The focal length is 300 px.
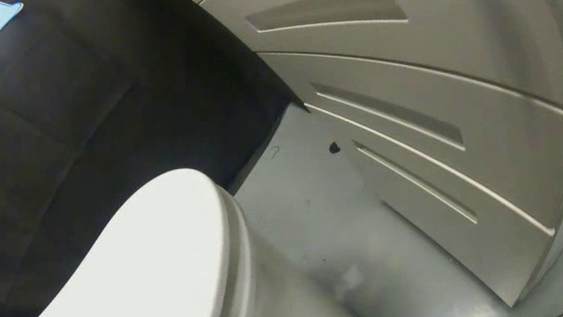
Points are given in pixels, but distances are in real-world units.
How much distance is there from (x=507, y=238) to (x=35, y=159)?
3.494 feet

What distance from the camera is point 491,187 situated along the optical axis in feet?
0.725

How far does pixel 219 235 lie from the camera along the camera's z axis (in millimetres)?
196

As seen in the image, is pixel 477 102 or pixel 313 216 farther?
pixel 313 216

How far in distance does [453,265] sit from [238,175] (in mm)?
867

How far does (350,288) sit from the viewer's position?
57.0cm

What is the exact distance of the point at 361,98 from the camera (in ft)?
1.027

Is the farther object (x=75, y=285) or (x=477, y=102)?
(x=75, y=285)

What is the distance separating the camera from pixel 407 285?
508 millimetres

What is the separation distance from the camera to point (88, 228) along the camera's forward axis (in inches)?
32.41

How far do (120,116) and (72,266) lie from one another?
0.593 metres

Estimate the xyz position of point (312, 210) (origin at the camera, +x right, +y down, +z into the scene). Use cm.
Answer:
(8.4, 15.8, 80.6)

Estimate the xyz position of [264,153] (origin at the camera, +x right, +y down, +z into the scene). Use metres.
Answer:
(-0.063, -0.022, 1.162)

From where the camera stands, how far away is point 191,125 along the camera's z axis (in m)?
1.012

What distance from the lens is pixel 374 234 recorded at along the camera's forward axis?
0.645 m

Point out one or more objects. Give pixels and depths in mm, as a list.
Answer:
- grey metal cabinet (422, 88): 207 mm
- floor (440, 311): 430 mm

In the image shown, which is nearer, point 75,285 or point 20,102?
point 75,285

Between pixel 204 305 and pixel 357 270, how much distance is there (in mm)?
519
